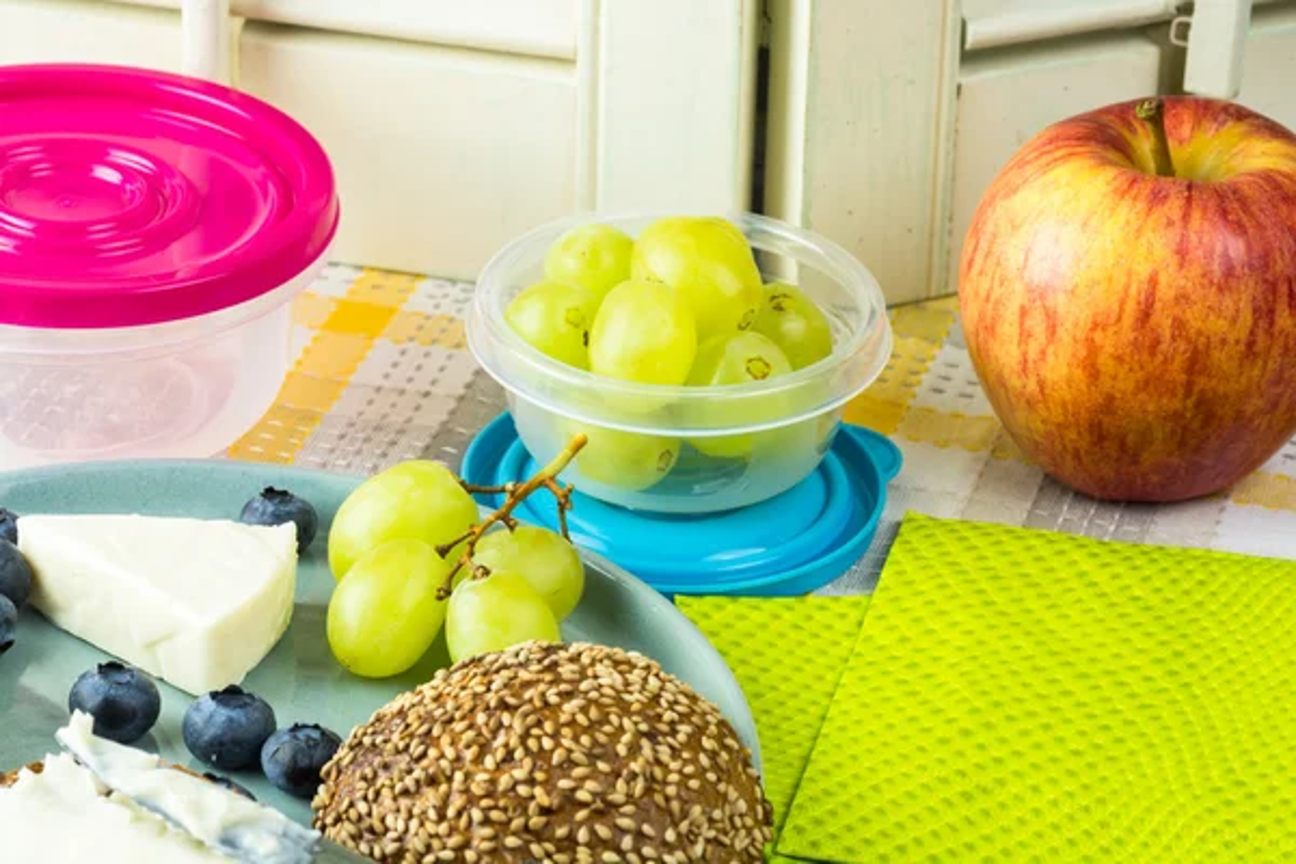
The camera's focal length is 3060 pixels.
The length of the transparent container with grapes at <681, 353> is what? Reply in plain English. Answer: It's 79 millimetres long.
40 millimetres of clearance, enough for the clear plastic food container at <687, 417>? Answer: no
